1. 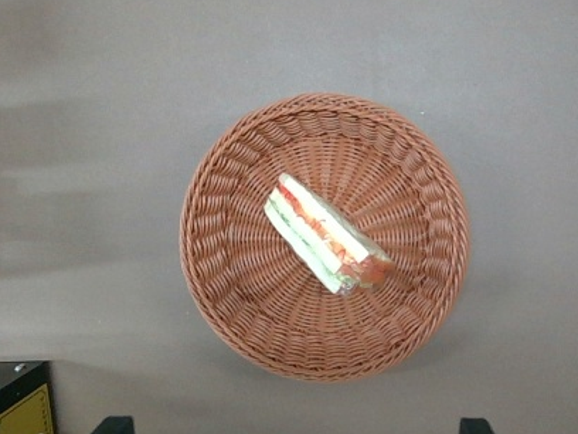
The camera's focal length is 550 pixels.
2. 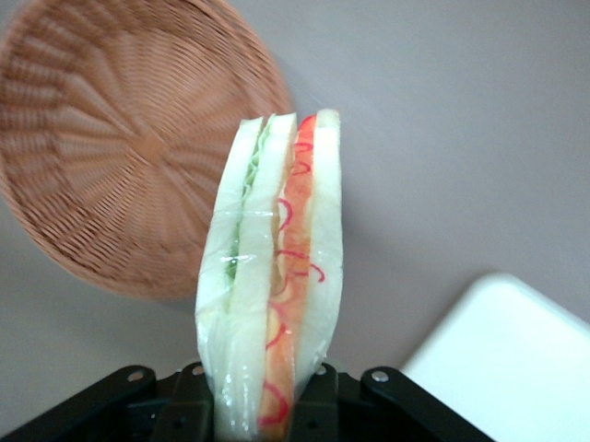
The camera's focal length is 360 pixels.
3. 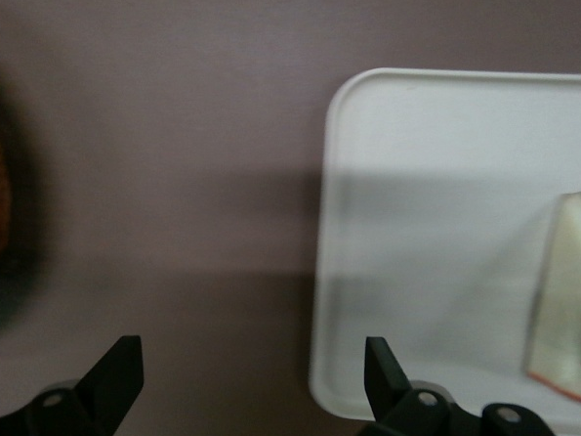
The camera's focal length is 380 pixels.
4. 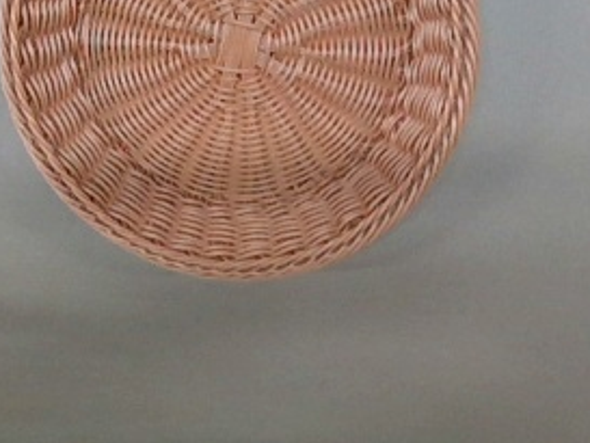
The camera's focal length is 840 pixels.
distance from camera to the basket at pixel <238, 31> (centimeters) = 55
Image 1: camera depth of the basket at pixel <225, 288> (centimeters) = 60
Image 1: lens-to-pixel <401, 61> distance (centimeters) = 58
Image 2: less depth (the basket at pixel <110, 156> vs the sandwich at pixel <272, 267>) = sandwich
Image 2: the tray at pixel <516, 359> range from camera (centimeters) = 39
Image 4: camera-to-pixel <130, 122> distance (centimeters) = 56
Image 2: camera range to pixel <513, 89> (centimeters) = 33
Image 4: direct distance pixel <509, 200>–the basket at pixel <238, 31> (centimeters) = 22
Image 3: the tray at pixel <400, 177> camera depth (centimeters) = 26
